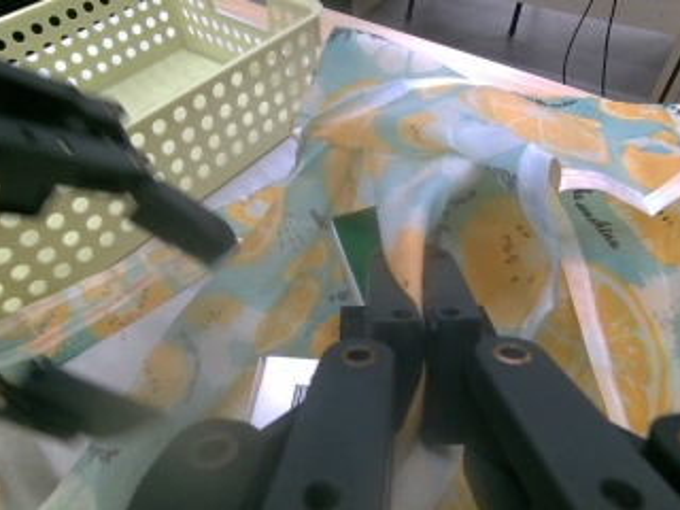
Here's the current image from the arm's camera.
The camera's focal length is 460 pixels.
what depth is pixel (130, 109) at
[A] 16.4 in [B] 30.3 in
A
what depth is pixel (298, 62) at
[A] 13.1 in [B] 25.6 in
A
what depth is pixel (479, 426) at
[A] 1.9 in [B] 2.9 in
B
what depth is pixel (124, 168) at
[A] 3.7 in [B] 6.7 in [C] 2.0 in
B
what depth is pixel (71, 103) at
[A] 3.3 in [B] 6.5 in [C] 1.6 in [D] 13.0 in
B
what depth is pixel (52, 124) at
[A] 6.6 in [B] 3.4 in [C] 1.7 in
A
